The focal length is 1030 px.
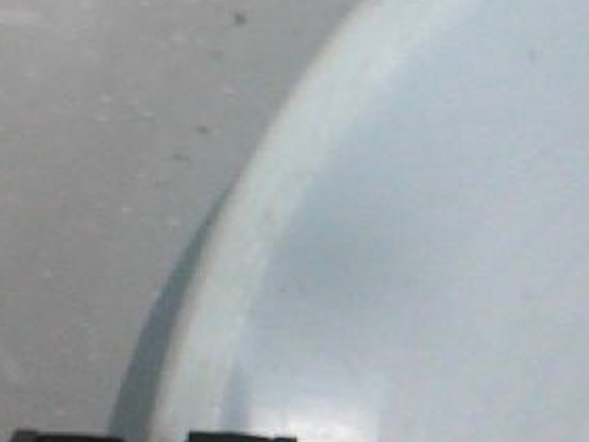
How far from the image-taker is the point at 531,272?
0.143 meters

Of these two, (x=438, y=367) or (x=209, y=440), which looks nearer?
(x=209, y=440)

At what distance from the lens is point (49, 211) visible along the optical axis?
0.125 metres

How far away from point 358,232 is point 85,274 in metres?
0.035

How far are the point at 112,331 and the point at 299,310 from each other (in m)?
0.024

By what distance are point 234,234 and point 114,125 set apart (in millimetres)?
20

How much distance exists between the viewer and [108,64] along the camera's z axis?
12.5 centimetres

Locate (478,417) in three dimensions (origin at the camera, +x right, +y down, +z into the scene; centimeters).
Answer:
(2.5, 2.7, 14.3)

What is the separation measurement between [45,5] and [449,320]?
6.6 centimetres

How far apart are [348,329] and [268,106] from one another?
0.031 metres

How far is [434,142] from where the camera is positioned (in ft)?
0.446

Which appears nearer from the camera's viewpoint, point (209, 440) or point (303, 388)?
point (209, 440)

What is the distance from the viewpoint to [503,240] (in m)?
0.141

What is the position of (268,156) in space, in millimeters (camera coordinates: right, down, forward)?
(-3, -8, 131)

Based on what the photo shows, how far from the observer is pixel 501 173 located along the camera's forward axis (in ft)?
0.458

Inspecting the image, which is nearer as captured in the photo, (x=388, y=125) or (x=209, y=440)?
(x=209, y=440)

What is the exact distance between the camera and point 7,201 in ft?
0.405

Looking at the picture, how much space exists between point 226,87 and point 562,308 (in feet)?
0.179

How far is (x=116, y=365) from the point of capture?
5.12 inches

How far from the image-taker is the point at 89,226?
127 millimetres

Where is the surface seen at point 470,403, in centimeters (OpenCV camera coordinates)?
(2.3, 2.5, 14.2)
